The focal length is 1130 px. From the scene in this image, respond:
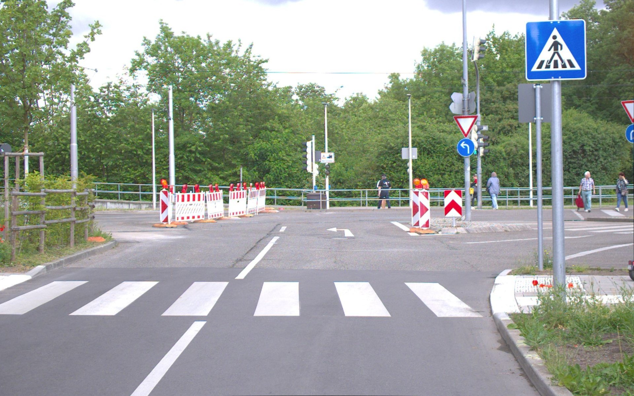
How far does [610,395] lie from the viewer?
7446 mm

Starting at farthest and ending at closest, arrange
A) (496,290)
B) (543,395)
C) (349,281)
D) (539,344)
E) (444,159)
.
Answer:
(444,159) > (349,281) > (496,290) > (539,344) > (543,395)

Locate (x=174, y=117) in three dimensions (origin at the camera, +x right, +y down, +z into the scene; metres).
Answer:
(-8.48, -4.57, 68.47)

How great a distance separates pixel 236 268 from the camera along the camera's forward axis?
61.9 ft

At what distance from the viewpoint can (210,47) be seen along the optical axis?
69.1 metres

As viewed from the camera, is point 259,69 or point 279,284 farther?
point 259,69

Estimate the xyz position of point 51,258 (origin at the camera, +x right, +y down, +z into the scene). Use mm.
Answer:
(-4486, 1087, 19289)

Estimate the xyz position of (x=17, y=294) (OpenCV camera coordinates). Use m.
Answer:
(-3.85, 1.29, 14.63)

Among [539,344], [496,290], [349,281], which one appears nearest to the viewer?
[539,344]

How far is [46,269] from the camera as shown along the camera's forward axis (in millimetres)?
17549

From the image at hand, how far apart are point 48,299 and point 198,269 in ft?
16.1

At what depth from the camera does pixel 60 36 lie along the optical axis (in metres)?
22.6

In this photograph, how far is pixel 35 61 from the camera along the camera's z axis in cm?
2191

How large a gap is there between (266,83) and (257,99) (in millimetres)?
1119

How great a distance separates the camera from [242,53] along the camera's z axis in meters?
71.8

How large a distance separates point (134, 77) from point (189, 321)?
200 ft

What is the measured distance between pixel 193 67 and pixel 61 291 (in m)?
55.8

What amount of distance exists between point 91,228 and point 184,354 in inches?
567

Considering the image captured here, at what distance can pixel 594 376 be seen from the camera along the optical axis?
27.4 ft

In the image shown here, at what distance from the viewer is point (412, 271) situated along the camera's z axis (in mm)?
19081

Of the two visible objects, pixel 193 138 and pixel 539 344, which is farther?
pixel 193 138

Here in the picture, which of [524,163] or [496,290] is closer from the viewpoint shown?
[496,290]

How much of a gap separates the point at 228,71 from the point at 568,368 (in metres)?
58.9
